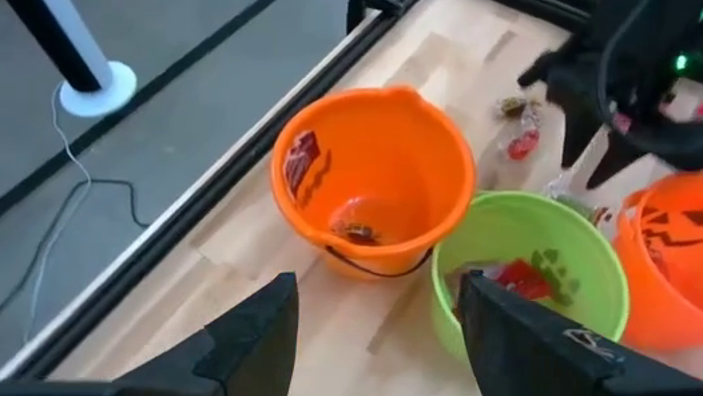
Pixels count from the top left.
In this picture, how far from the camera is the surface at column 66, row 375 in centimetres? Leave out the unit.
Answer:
39.5
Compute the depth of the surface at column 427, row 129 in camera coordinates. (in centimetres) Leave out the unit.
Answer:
40.2
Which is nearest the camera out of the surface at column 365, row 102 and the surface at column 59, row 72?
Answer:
surface at column 365, row 102
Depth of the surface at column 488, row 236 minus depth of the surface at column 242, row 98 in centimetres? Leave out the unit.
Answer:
-130.9
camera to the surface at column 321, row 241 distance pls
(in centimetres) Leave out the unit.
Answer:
31.9
